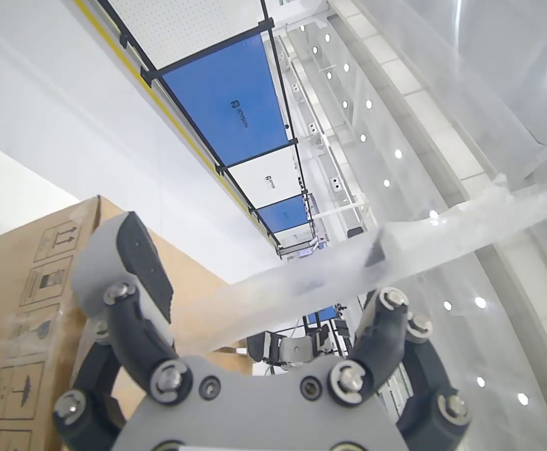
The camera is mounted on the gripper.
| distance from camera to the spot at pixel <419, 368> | 0.07 metres |
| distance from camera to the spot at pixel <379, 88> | 5.04 metres |
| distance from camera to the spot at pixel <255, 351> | 0.37 metres |
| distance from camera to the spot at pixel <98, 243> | 0.08 metres |
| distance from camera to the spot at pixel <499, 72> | 3.06 metres |
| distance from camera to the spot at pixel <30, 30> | 0.99 metres |
